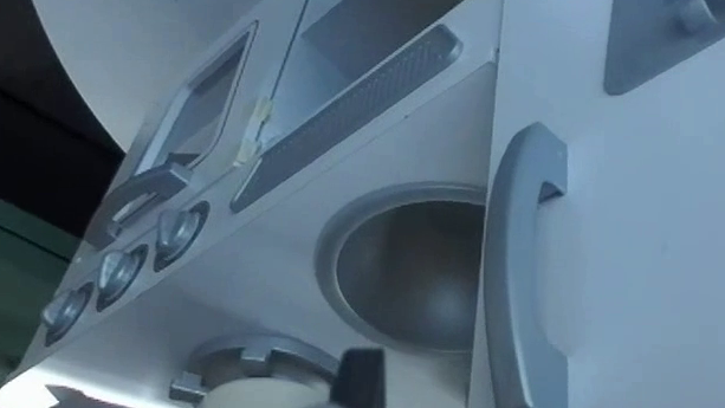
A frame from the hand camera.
The surface at <673, 282> and the surface at <129, 101>: which is further from the camera? Tell me briefly.
The more distant is the surface at <129, 101>.
What's the depth to the surface at <431, 342>, in centimetres? Tell me briefly.
57.1 cm, roughly.
Distance between the surface at <673, 282> and the surface at <276, 14> please
Answer in centimetres. Tell me briefly.
About 62.0 cm apart.
I need to know which of the surface at <276, 14> and the surface at <497, 91> is farther from the camera. Tell me briefly.
That's the surface at <276, 14>.
Let me know the depth of the surface at <563, 401>. Answer in centimetres. Tell me briefly.
It's roughly 26.0 cm from the lens.
Looking at this photo, what's the depth of the surface at <382, 137>, in centimetres? Tell me briefly.
Estimated at 47.7 cm.
